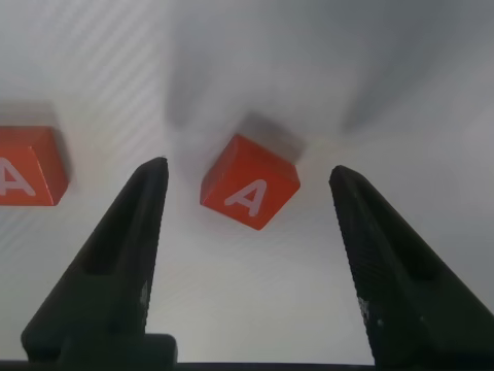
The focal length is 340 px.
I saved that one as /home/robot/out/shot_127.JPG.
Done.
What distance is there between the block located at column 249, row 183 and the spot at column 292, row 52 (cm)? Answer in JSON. {"estimate_cm": 4.8}
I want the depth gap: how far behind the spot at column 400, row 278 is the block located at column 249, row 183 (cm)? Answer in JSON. {"estimate_cm": 4.3}
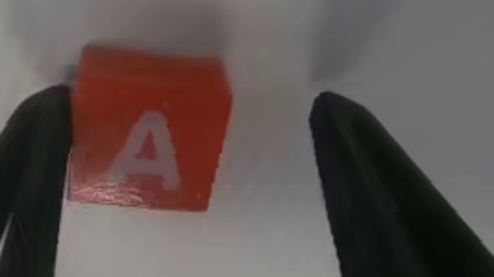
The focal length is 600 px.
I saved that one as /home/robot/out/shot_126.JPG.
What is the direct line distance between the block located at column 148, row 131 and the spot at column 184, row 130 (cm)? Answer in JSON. {"estimate_cm": 0.8}
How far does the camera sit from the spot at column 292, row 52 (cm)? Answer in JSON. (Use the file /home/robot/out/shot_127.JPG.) {"estimate_cm": 11.4}
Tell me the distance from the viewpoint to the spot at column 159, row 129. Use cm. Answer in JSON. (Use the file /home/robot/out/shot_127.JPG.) {"estimate_cm": 12.8}
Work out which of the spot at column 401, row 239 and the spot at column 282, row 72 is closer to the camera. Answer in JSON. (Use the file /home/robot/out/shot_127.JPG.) {"estimate": "spot at column 401, row 239"}
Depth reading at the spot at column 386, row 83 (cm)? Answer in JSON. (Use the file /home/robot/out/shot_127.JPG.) {"estimate_cm": 12.3}
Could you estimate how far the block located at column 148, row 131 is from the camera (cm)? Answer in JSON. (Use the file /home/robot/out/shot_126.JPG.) {"estimate_cm": 13.1}
